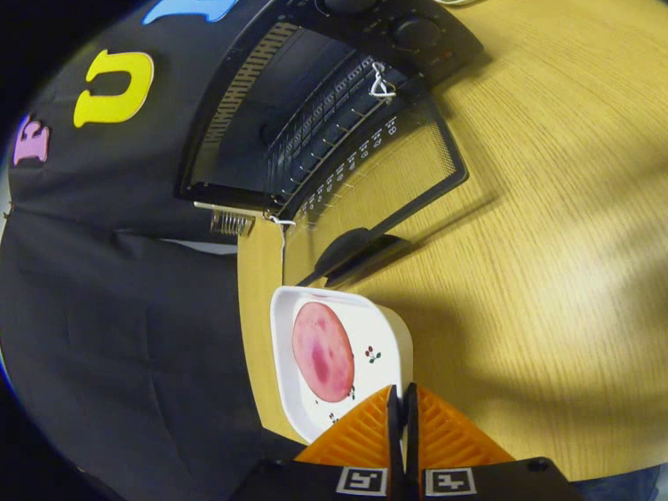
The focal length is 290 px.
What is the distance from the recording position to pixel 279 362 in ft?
0.830

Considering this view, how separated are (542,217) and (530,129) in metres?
0.074

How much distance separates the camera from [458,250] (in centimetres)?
18.3

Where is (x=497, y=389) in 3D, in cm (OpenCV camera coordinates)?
(10.0, 10.5, 14.2)

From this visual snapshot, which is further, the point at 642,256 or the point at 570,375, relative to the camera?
the point at 570,375

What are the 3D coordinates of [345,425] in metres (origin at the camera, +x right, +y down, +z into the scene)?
(-0.001, 0.083, 0.099)

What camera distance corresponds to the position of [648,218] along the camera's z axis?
0.250 ft

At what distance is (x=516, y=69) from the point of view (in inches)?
5.82

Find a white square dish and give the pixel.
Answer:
(341,360)

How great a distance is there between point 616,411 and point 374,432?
0.138 m

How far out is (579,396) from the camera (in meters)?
0.094

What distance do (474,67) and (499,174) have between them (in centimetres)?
13.5

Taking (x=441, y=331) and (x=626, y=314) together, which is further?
(x=441, y=331)

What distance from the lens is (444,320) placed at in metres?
0.187

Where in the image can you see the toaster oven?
(332, 97)

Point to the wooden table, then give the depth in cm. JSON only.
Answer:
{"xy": [590, 213], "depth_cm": 10.8}

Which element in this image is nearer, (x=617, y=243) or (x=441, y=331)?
(x=617, y=243)

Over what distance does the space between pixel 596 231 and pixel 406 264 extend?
148 mm

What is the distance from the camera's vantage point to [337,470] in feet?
0.202

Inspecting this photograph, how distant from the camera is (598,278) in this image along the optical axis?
10.0cm
